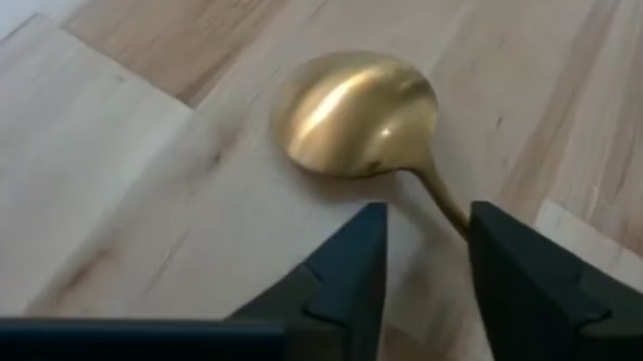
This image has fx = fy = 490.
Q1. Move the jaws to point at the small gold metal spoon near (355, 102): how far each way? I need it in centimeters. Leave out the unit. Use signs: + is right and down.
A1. [-1.8, -2.5]

